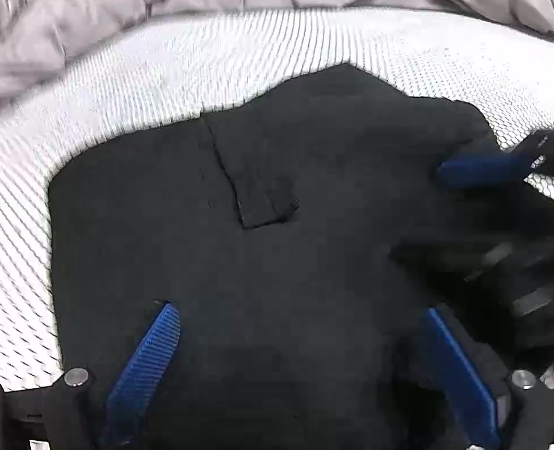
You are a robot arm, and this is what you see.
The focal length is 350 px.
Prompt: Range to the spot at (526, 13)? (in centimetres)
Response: Approximately 46.3 cm.

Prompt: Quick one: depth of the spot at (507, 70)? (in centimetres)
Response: Approximately 39.0 cm.

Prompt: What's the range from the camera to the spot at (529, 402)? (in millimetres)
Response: Approximately 62 mm.

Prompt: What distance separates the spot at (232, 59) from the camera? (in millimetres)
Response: Approximately 417 mm.

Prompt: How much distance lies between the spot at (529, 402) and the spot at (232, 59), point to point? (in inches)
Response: Approximately 17.9 in.

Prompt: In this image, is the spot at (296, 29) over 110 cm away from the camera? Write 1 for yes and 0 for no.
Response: 0

